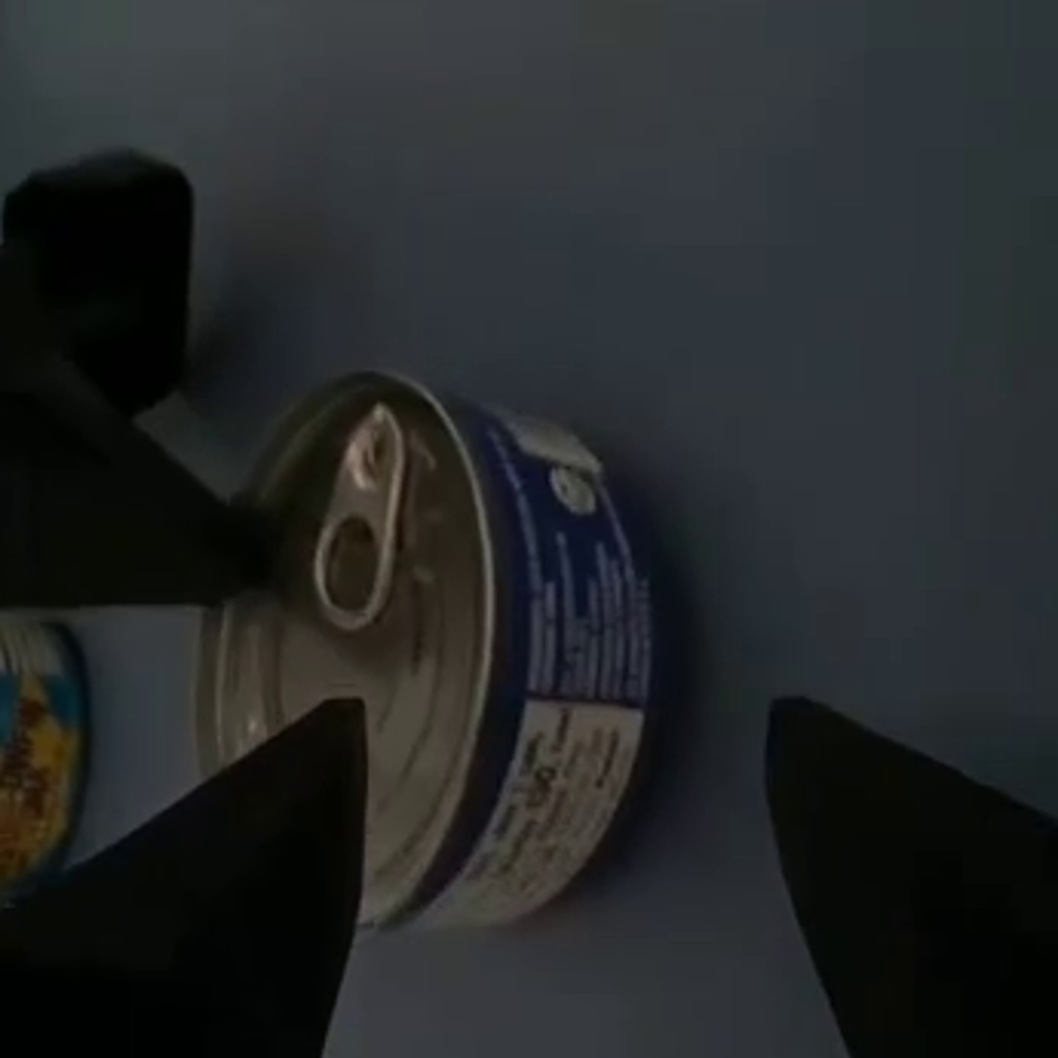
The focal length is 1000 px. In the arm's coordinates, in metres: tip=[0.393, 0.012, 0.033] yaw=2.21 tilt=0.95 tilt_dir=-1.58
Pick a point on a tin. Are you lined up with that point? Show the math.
Tin: pixel (458, 691)
Going straight down, the gripper lands at: (784, 722)
Error right in the image ≈ -0.024 m
Error up in the image ≈ 0.004 m
Image right, in the arm's axes = (cos(yaw), sin(yaw)) = (cos(2.21), sin(2.21)) = (-0.597, 0.803)
Image up, in the arm's axes = (-sin(yaw), cos(yaw)) = (-0.803, -0.597)
Move = error right × image right + error up × image up = -0.024 × (-0.597, 0.803) + 0.004 × (-0.803, -0.597) = (0.011, -0.022) m
Target = tip + move = (0.393, 0.012) + (0.011, -0.022) = (0.404, -0.010) m
Length of the move = √(0.011² + (-0.022)²) = 0.025 m
Lined up (within 0.02 m)? 0.025 ≥ 0.02, so no
